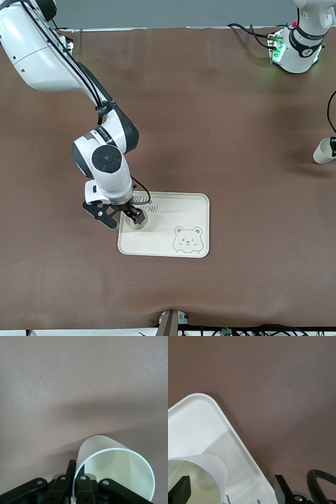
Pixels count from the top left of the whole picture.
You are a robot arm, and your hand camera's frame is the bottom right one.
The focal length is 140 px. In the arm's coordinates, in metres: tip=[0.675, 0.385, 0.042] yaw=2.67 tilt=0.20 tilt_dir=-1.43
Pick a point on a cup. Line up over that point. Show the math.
Cup: at (209, 465)
Spot straight below the gripper: (237, 468)
Gap right in the picture ≈ -0.024 m
Gap up in the picture ≈ 0.015 m
Picture right, in the arm's axes = (cos(yaw), sin(yaw)) = (cos(2.67), sin(2.67)) = (-0.891, 0.454)
Picture up, in the arm's axes = (-sin(yaw), cos(yaw)) = (-0.454, -0.891)
Move = gap right × picture right + gap up × picture up = -0.024 × (-0.891, 0.454) + 0.015 × (-0.454, -0.891) = (0.015, -0.024) m
New position = tip + move = (0.675, 0.385) + (0.015, -0.024) = (0.690, 0.361) m
Distance to move = √(0.015² + (-0.024)²) = 0.028 m
Lined up before the move (within 0.02 m)? 0.028 ≥ 0.02, so no
